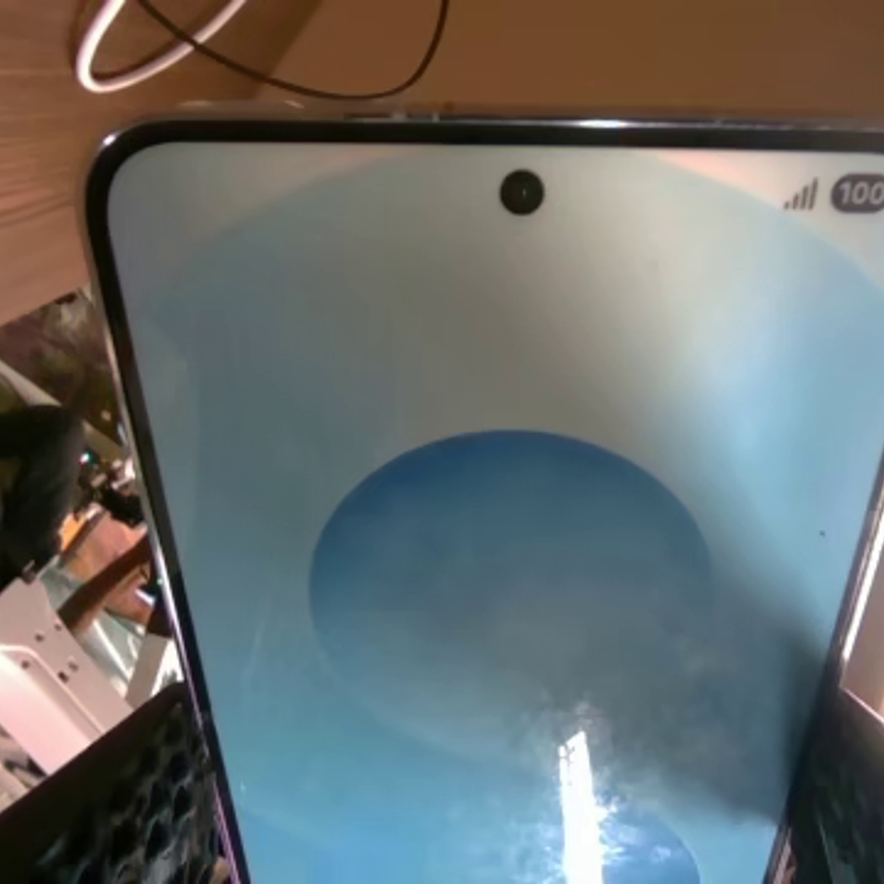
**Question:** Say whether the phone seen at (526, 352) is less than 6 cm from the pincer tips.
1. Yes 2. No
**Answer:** 1. Yes

